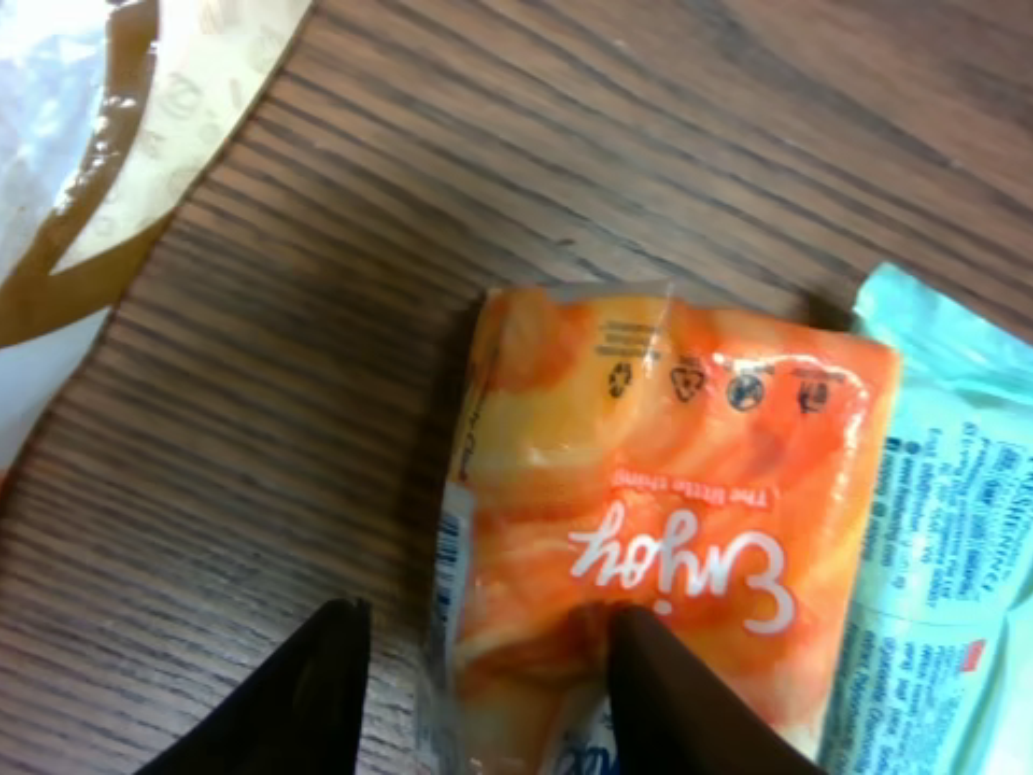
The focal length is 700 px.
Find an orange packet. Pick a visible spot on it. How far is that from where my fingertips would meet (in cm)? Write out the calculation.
Where the fingertips would meet: at (492, 641), depth ≈ 9.5 cm
Orange packet: at (674, 429), depth ≈ 8.4 cm
Ahead = object depth − fingertip depth = 8.4 − 9.5 = -1.1 cm
Right of the fingertips ≈ 2.2 cm
Down from the fingertips ≈ -3.0 cm
Straight-line distance = √(ahead² + right² + down²) = √((-1.1)² + 2.2² + (-3.0)²) = 3.9 cm
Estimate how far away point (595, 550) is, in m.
0.084
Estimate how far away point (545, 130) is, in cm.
10.7
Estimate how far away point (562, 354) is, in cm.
8.3
